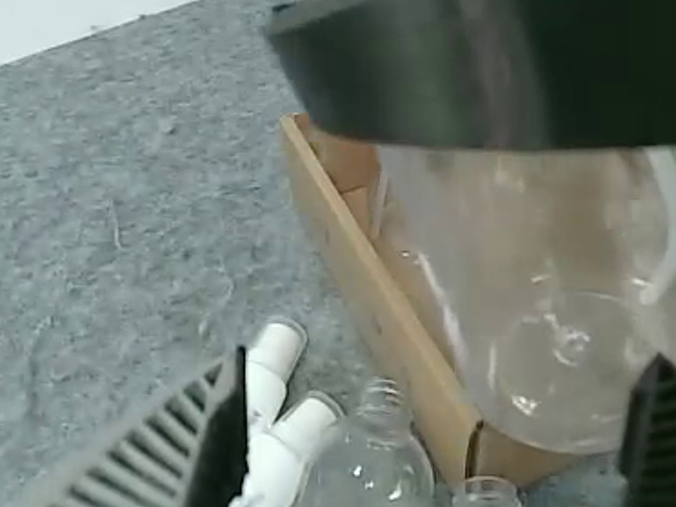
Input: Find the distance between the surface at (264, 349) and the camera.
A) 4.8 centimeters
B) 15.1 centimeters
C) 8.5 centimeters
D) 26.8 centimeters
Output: D) 26.8 centimeters
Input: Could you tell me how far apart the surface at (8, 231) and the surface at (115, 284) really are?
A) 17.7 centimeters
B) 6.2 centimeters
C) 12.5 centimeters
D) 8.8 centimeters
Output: B) 6.2 centimeters
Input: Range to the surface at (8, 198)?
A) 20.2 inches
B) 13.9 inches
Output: B) 13.9 inches
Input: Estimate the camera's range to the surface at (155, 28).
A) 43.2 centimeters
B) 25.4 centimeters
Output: A) 43.2 centimeters
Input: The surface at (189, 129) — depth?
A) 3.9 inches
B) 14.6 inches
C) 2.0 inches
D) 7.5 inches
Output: B) 14.6 inches
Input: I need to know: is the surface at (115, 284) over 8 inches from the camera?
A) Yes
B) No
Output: A) Yes
